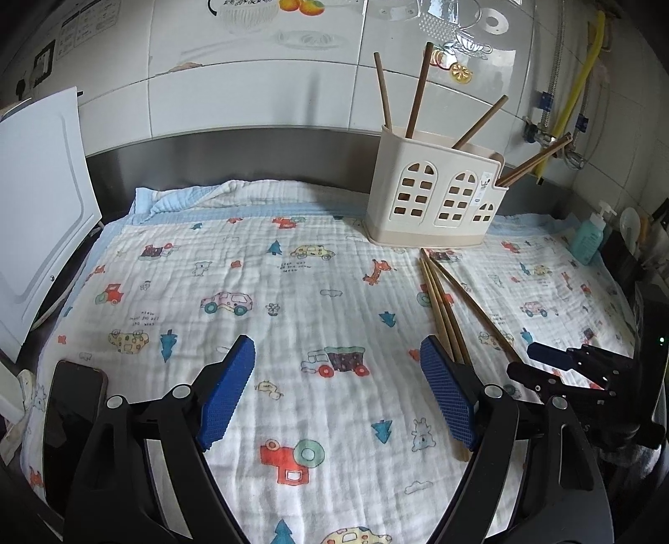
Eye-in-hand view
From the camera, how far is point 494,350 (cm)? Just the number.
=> 22.0
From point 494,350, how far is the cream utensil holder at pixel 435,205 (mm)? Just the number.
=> 180
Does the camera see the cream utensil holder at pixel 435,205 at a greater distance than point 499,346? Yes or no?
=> yes
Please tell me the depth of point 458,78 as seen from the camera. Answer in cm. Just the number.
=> 30.5
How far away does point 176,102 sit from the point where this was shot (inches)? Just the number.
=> 10.8
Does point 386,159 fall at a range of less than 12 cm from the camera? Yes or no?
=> no
